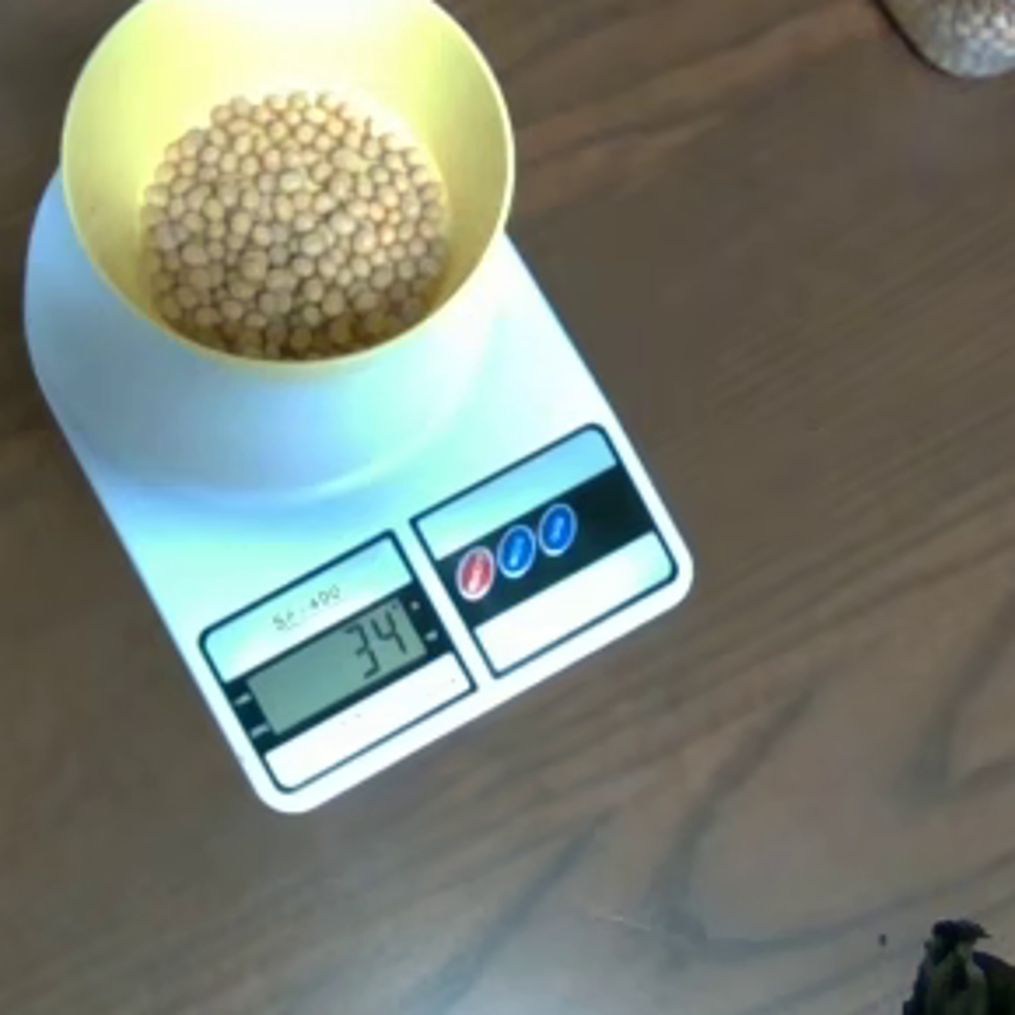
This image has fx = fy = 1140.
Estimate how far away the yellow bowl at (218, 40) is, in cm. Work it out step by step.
Real size: about 11.9 cm
Edge pixels: (61, 178), (512, 178)
Size in the image = 512 - 61 = 451 px
Distance = focal length * real size / size in the image = 1140 * 11.9 / 451 = 30.1 cm
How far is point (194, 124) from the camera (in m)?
0.34
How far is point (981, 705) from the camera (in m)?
0.36
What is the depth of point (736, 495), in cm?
37.3
